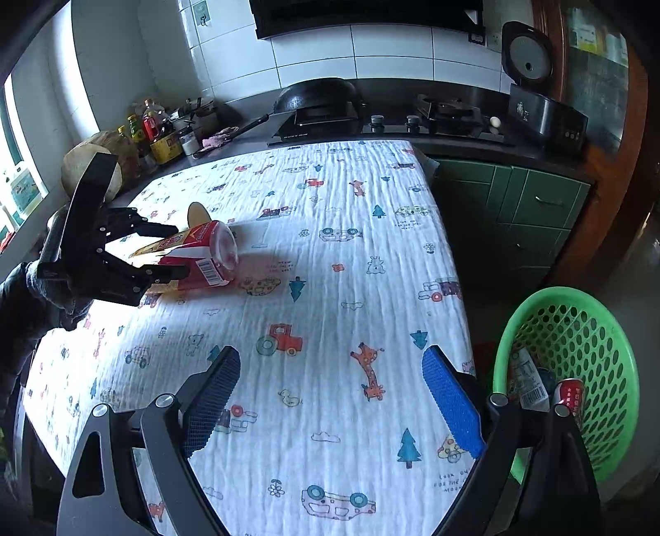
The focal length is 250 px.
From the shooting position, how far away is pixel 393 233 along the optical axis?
0.306 meters

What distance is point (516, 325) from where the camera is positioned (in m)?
0.216

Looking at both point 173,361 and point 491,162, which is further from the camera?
point 491,162

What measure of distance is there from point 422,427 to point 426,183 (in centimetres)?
35.9

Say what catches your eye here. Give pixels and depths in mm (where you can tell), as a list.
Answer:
- wrapper (527, 379): 256 mm
- wok (317, 93): 655 mm
- bottle (202, 256): 238 mm
- green basket (569, 294)
- red can (571, 396)

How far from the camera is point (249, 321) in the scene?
0.820 ft

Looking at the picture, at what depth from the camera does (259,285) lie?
0.918 ft

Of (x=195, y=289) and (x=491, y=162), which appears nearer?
(x=195, y=289)

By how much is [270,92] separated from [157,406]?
1.188 metres

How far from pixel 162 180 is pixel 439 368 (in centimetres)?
83.6

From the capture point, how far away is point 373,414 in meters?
0.178

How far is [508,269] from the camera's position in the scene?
83.3 cm

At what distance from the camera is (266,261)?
0.303 meters

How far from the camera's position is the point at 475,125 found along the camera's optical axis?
2.061ft

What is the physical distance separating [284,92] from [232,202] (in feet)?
1.884

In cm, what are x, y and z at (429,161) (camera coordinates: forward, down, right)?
(52.3, -28.2, 23.8)

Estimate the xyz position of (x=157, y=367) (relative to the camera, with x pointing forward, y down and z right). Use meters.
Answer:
(0.223, 0.096, -0.190)

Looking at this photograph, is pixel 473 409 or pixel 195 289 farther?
pixel 195 289
